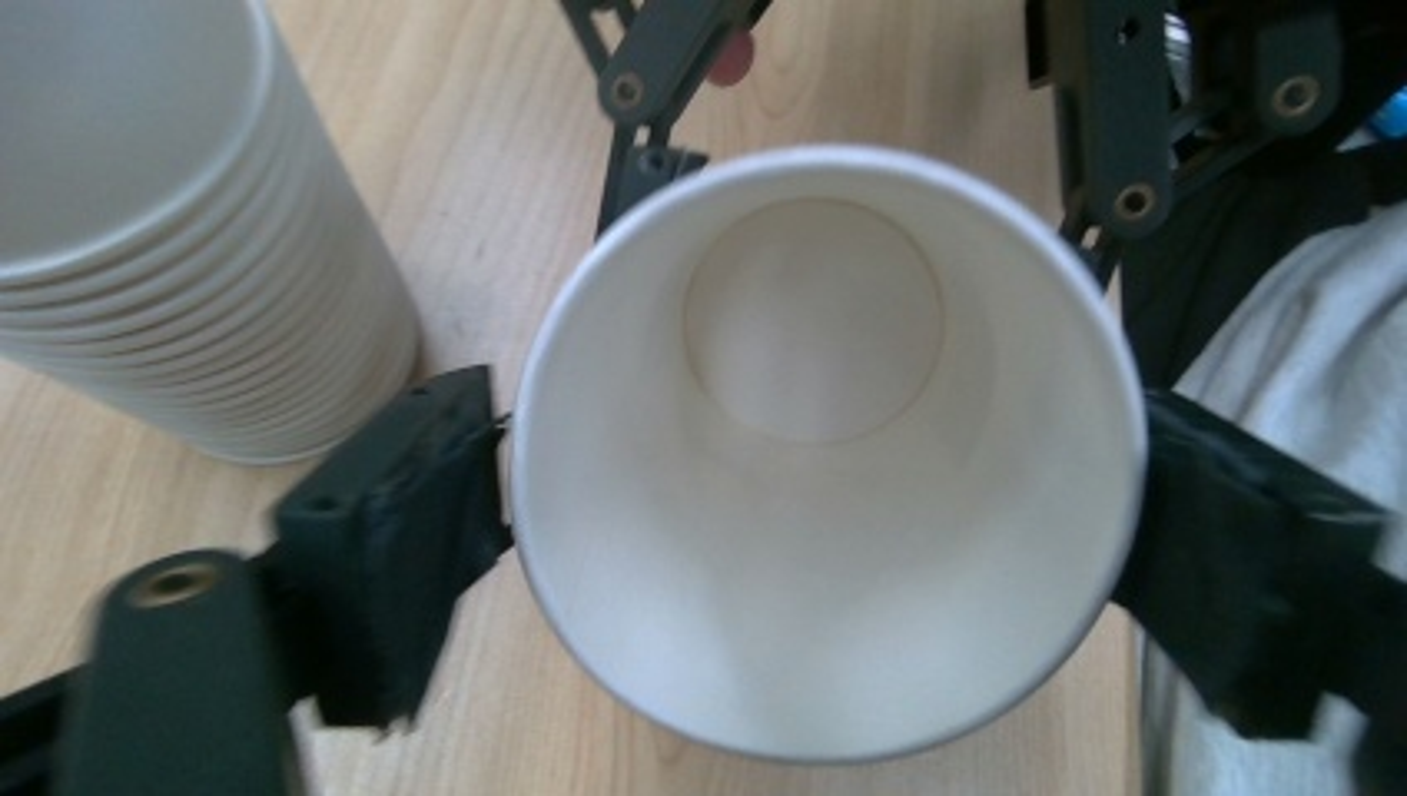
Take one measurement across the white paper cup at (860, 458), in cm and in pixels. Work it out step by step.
Real size ≈ 6.6 cm
Edges: (519, 409), (1137, 498)
Size in the image = √((1137 − 519)² + (498 − 409)²) = 624 px
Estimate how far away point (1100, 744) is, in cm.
19.2
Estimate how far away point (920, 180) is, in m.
0.068
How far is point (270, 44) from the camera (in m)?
0.109
